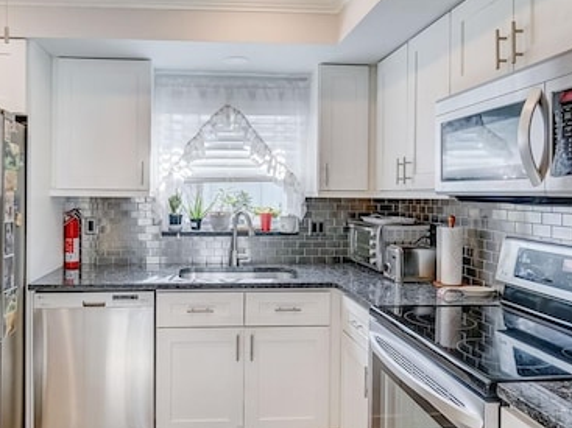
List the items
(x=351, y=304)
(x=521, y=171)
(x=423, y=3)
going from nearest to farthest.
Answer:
(x=521, y=171), (x=423, y=3), (x=351, y=304)

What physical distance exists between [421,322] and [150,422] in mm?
1638

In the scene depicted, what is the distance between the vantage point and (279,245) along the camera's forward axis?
3.46m

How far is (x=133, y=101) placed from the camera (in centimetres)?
291

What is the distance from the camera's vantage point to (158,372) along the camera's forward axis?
104 inches

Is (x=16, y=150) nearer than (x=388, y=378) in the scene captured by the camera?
No

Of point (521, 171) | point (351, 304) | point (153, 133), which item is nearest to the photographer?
point (521, 171)

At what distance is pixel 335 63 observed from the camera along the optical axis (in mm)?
3114

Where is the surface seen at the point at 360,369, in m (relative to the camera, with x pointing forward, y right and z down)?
(2.49, 0.35, 0.75)

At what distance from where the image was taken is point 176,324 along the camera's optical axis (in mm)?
2657

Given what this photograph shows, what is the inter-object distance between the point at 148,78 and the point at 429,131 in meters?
1.63

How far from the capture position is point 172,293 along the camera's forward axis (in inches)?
104

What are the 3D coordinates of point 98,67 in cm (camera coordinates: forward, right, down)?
(287, -113, -88)

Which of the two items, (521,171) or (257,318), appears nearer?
(521,171)

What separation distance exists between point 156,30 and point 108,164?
0.84 m

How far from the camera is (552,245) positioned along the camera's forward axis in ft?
6.36

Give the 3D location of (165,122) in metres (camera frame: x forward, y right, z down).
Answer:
(3.28, -0.82, -0.62)

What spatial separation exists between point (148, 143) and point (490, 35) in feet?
6.20

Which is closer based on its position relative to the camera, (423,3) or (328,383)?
(423,3)

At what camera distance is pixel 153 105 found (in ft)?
10.5

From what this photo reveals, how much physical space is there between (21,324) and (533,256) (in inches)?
94.4

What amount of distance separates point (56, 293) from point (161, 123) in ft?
4.32

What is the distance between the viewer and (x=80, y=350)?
2569 millimetres
